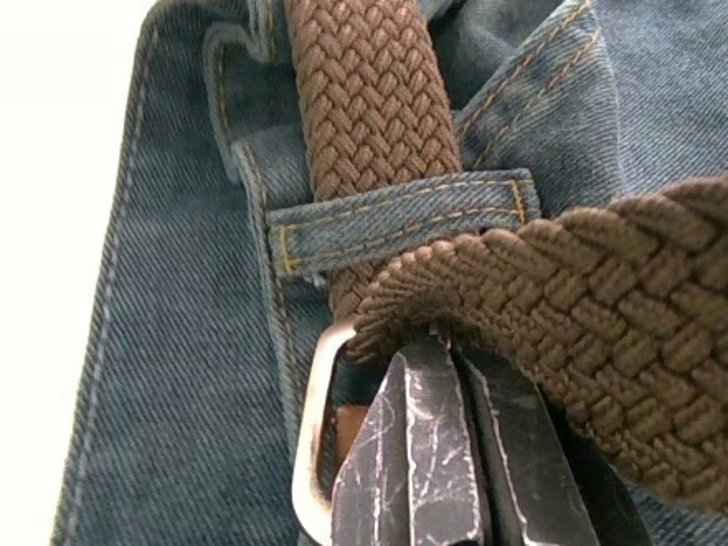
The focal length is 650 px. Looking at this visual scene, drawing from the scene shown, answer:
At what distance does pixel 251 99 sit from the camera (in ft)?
0.486

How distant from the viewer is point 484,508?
0.059 metres

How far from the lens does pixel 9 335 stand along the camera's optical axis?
138mm

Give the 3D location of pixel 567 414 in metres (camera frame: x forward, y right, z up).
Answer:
(0.070, 0.023, -0.016)

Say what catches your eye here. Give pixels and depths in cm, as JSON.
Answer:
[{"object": "buckle", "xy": [316, 439], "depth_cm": 10.1}]

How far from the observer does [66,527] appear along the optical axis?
0.358 feet

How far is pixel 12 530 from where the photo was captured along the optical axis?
112mm

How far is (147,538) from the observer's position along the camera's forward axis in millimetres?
107

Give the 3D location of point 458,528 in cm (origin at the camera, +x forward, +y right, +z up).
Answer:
(5.6, 0.8, -2.3)

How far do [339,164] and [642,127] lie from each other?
0.228 feet

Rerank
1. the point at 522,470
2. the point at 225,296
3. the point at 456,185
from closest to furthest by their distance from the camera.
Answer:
1. the point at 522,470
2. the point at 456,185
3. the point at 225,296

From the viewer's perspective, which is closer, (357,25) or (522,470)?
(522,470)

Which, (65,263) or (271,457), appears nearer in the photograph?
(271,457)

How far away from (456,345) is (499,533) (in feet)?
0.097

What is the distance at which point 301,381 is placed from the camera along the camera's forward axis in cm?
11.5

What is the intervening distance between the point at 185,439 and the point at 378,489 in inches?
2.53

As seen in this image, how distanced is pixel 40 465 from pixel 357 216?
7.2 centimetres

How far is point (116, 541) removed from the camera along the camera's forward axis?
0.107m
